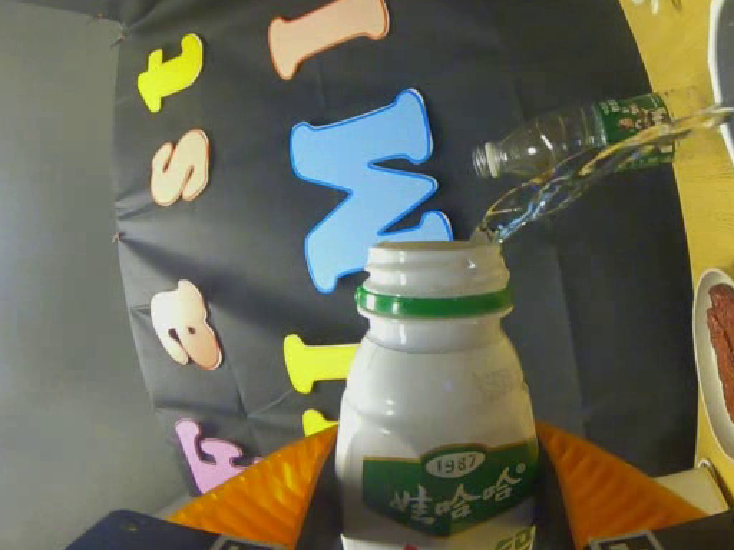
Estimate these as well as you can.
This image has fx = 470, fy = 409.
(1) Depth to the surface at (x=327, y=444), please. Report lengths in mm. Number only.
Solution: 125
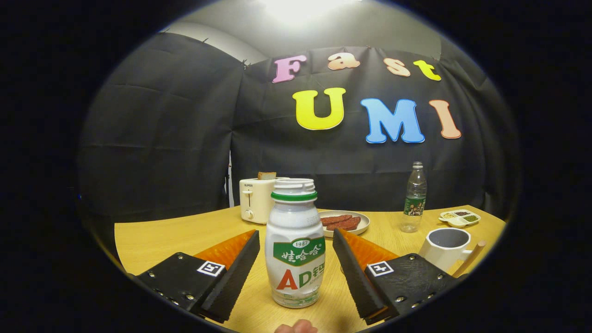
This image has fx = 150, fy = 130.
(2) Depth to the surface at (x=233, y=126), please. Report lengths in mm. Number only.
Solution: 941
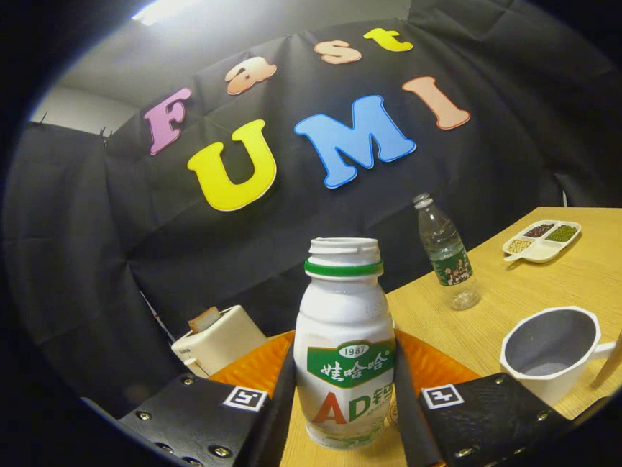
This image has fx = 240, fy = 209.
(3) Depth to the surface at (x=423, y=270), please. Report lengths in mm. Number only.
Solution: 651
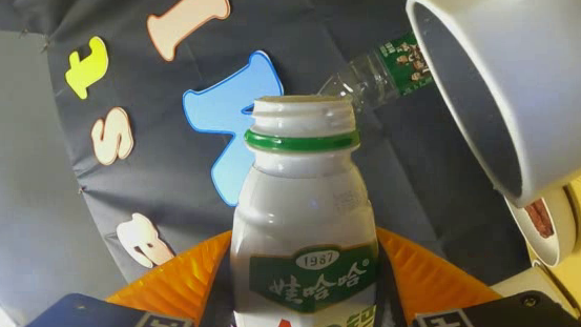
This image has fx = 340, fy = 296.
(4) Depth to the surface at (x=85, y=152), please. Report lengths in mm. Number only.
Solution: 1093
